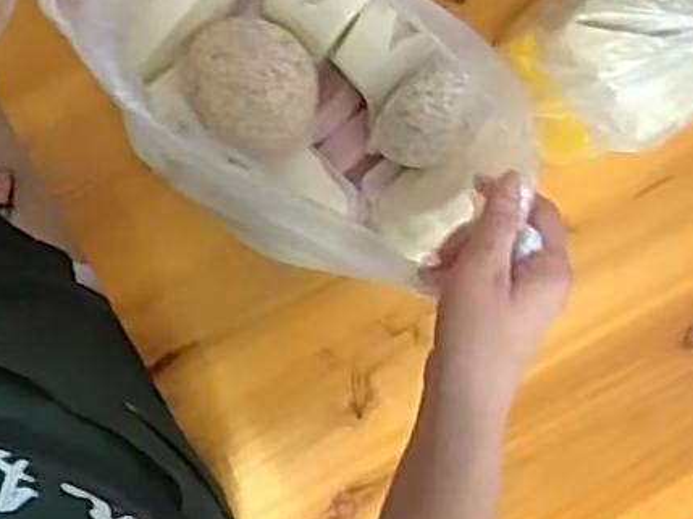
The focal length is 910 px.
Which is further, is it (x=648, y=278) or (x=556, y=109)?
(x=648, y=278)

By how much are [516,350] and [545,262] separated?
4.8 cm

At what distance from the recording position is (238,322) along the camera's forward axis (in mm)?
643

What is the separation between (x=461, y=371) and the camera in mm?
448

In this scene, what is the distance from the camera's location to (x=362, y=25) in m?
0.559

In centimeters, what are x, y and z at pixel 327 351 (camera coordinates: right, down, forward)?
(-1.5, 6.7, 67.1)

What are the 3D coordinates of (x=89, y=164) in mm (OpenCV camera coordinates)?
(-177, -66, 610)

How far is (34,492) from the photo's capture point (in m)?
0.360

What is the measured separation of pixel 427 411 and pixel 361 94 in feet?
0.686

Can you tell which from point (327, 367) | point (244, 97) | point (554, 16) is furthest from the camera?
point (327, 367)

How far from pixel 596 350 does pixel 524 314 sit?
296 millimetres

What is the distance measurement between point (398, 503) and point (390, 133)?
0.217m

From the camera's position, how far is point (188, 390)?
64.5 centimetres

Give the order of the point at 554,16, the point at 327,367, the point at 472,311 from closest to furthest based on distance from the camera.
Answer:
the point at 472,311 → the point at 554,16 → the point at 327,367

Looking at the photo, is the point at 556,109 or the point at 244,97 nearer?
the point at 244,97

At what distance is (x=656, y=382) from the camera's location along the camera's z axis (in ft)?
2.401

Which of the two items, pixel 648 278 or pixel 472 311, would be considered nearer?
pixel 472 311

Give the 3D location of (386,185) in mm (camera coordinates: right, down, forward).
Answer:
(26, -50, 608)

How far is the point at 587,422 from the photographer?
2.403 feet

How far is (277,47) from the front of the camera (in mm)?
519

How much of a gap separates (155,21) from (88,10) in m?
0.092

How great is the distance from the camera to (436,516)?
44.3 cm

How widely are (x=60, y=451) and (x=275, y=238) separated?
0.165m
